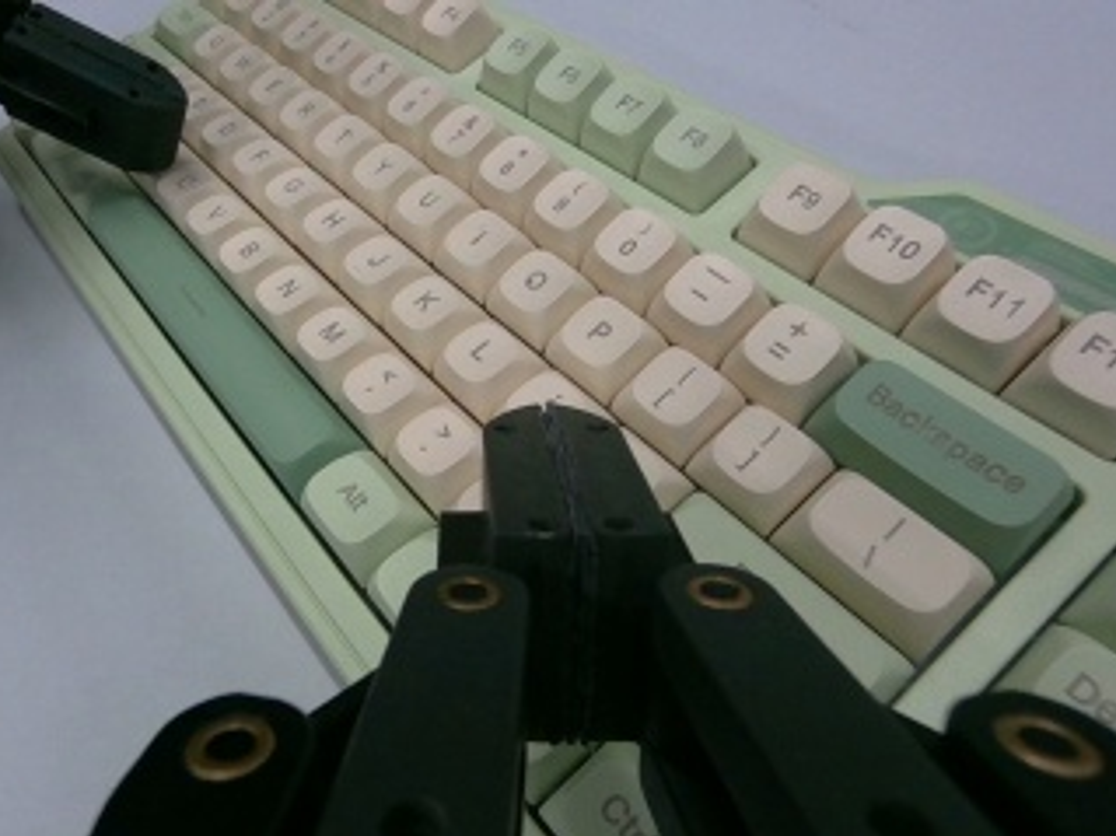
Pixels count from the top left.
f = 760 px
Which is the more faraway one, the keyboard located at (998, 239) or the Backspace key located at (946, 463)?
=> the keyboard
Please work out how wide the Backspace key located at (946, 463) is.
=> roughly 2 centimeters
